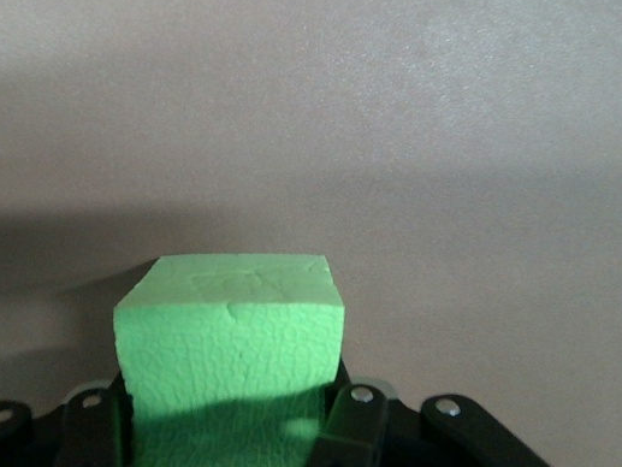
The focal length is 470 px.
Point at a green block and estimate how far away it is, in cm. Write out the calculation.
Position in the image: (227, 337)
Edge pixels: (119, 360), (338, 360)
Apparent size = 338 - 119 = 219 px
Actual size: about 5.5 cm
Distance from the camera = focal length * actual size / apparent size = 470 * 5.5 / 219 = 11.8 cm
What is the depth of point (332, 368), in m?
0.118
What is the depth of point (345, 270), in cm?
17.5
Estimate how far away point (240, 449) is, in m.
0.119
